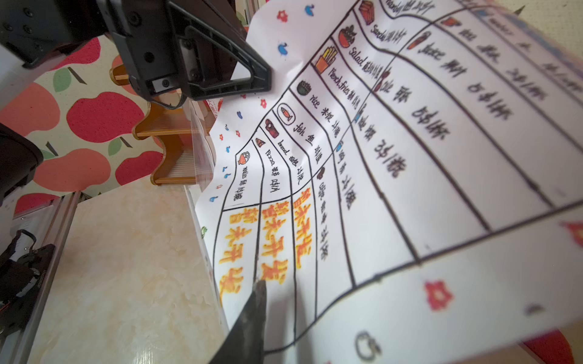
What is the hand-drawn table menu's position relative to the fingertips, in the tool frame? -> Right by 2.2 inches, up by 3.2 inches and forward by 0.7 inches.
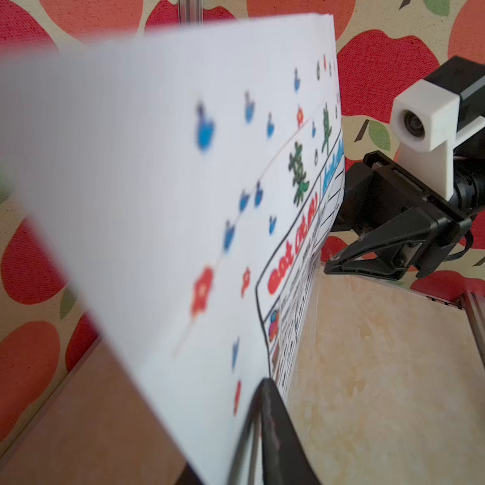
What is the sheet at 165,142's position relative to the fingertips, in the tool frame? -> Left by 0.5 inches, up by 3.2 inches and back by 0.7 inches.
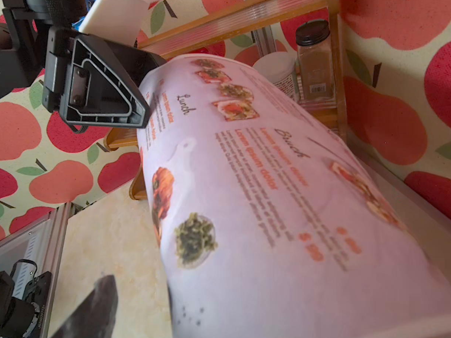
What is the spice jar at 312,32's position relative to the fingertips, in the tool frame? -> Right by 6.1 inches, up by 2.7 inches and forward by 12.3 inches.
